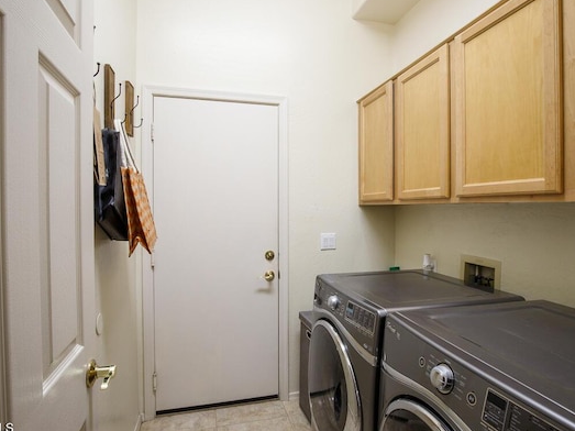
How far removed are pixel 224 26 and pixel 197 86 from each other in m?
0.45

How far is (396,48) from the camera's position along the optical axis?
2.31 metres

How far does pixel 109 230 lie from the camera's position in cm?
110

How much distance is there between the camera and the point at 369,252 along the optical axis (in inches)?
91.0

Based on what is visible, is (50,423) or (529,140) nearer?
(50,423)

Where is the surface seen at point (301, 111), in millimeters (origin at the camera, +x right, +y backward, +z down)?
(101, -2176, -736)

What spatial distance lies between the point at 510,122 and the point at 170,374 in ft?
7.39

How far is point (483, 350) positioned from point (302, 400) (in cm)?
150

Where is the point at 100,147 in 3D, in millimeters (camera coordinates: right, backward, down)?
(-593, -978, -215)

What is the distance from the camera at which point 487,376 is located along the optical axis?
0.71m

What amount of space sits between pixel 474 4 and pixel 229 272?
6.91ft

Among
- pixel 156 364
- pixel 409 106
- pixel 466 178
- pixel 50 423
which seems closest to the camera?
pixel 50 423

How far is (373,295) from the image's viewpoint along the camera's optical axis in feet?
4.45

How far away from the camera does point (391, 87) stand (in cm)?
179

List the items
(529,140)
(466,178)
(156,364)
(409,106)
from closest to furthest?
(529,140), (466,178), (409,106), (156,364)

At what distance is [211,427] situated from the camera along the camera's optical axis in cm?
192

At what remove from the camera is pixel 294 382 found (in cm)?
220

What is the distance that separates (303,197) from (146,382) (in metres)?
1.57

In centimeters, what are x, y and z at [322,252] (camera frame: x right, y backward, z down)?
(25, -224, 26)

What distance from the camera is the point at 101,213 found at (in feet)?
3.34

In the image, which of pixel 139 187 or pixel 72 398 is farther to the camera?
pixel 139 187

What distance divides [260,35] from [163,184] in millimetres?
1202

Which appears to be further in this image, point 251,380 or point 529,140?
point 251,380
